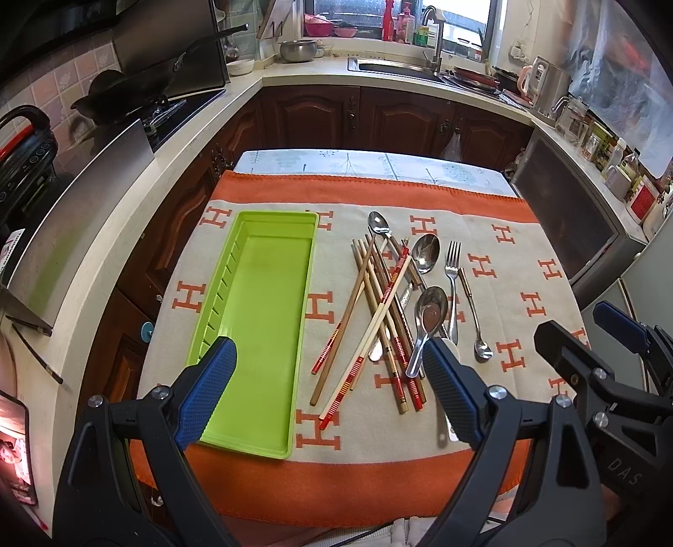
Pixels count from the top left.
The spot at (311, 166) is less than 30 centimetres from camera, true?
Nope
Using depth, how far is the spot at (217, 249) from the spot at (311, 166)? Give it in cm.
27.1 centimetres
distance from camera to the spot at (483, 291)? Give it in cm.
33.8 centimetres
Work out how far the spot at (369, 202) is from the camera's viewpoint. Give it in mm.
442 millimetres
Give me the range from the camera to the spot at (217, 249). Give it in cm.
37.0 centimetres
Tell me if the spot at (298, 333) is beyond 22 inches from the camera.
Nope
